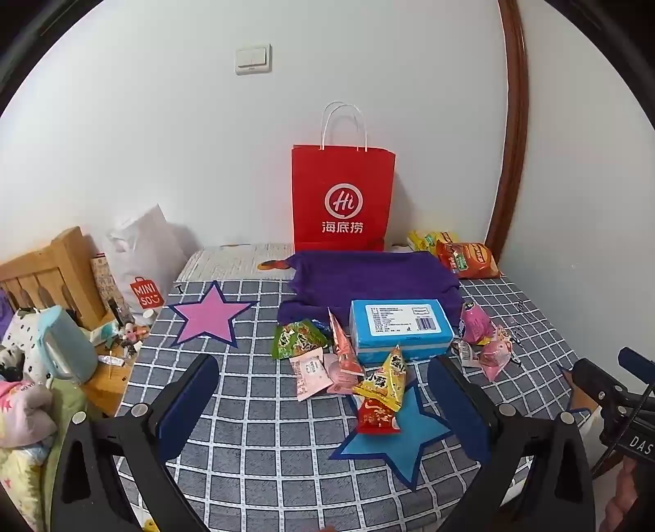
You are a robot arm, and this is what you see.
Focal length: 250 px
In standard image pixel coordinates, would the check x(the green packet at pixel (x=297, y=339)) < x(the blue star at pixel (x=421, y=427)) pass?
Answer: Yes.
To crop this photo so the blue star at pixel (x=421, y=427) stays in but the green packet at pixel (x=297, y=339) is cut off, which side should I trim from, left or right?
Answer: Left.
